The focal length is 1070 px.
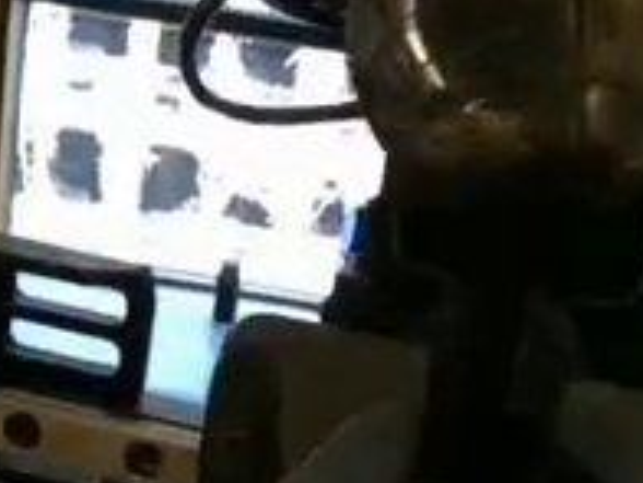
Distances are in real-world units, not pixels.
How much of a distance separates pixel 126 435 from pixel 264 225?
3043mm

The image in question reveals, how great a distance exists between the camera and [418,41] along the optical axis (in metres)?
0.108

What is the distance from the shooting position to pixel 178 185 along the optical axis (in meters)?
3.189

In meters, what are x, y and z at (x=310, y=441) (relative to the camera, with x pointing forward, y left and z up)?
(0.152, 0.001, -0.029)

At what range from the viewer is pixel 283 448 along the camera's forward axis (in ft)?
0.495

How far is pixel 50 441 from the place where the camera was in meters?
0.179

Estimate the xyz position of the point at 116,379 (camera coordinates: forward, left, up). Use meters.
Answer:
(0.184, 0.035, -0.024)

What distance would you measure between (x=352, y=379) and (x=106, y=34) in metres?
3.021

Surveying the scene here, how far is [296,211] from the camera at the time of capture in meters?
3.211

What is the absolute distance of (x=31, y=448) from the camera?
7.07 inches

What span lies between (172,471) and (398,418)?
8.9 centimetres

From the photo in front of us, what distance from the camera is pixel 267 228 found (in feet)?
10.563

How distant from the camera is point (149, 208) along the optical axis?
126.51 inches

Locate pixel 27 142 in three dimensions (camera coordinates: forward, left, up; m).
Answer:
(3.174, 0.855, 0.285)

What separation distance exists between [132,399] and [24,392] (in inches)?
0.70

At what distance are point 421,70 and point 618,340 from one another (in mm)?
85

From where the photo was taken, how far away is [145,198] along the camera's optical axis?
320.7 centimetres
